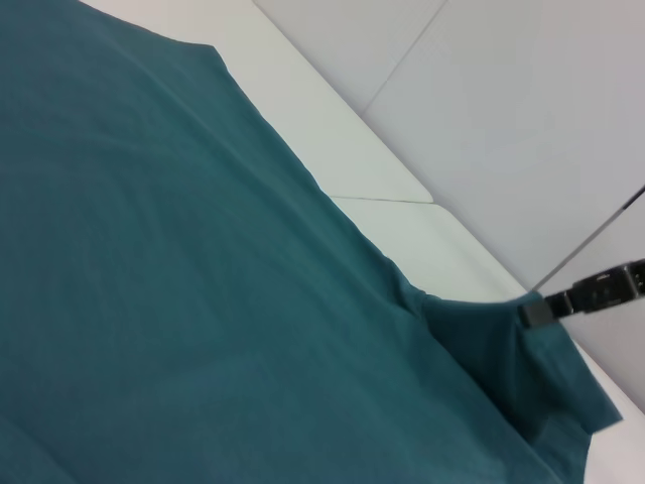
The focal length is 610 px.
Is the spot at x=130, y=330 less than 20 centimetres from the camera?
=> No.
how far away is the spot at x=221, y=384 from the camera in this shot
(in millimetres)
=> 353 millimetres or so.
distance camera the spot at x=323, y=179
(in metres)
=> I'd say 0.683 metres.
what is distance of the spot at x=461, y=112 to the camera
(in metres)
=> It's roughly 0.874 metres from the lens.
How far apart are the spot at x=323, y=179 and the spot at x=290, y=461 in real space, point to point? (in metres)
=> Estimated: 0.392 metres.
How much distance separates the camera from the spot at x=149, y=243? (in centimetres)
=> Close to 40.8 centimetres.
